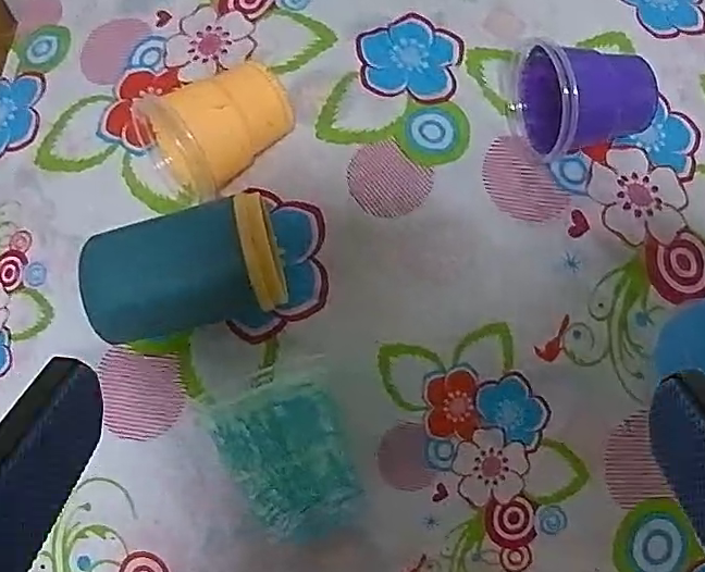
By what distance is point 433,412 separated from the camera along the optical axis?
1.189ft

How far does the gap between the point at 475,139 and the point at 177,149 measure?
19.0 centimetres

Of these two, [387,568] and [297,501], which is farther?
[387,568]

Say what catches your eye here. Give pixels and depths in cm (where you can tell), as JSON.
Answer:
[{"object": "flowered table", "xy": [474, 89], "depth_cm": 43.7}, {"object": "clear teal cup", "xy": [286, 454]}, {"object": "purple cup", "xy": [585, 98], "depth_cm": 35.8}, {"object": "orange cup", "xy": [219, 122], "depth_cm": 36.8}]

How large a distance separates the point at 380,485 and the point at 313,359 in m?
0.08

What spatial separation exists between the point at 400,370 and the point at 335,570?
0.12m

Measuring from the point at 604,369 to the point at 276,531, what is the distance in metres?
0.20

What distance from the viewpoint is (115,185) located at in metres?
0.42

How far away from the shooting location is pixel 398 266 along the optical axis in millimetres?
394

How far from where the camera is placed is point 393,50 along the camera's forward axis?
17.86 inches

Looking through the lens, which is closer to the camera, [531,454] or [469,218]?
[531,454]

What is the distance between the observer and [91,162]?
43.1 cm

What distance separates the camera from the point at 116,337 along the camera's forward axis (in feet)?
1.16

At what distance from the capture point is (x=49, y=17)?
0.49 metres

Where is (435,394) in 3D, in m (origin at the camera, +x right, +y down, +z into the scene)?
(0.045, 0.061, 0.366)

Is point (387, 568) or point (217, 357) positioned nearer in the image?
point (387, 568)

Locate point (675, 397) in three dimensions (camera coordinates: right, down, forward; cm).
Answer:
(5.4, 2.1, 10.4)

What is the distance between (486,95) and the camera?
1.424ft
